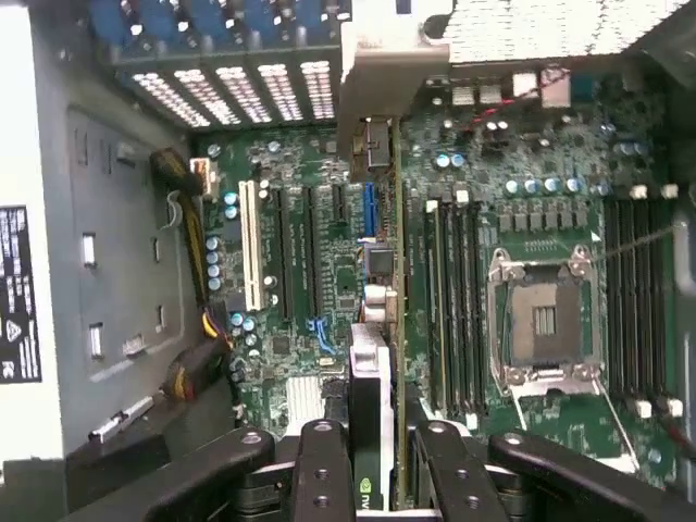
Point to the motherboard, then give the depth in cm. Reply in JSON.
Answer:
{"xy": [543, 196], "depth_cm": 29.2}

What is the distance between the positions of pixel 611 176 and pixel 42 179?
32.3 centimetres

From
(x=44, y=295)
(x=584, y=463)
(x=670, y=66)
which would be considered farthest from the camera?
(x=670, y=66)

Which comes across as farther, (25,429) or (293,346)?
(293,346)

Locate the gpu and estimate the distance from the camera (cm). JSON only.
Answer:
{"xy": [370, 425], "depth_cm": 12.2}

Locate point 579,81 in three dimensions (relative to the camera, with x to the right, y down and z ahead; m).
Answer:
(0.153, -0.122, 0.279)

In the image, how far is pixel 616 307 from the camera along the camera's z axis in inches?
11.41

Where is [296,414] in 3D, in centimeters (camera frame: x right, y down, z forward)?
(-3.4, 10.1, 29.1)

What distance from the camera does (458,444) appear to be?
0.323 feet

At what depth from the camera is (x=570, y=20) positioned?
21.1 centimetres

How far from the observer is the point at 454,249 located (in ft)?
0.959

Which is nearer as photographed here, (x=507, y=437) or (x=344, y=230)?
(x=507, y=437)

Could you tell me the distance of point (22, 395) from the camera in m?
0.154

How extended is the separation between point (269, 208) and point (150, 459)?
170mm

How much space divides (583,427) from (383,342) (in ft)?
0.781

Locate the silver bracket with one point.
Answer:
(381, 65)

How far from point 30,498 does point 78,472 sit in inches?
0.71

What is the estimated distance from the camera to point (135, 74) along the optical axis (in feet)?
0.650

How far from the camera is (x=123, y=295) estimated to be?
0.668ft

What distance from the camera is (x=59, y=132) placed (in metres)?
0.163
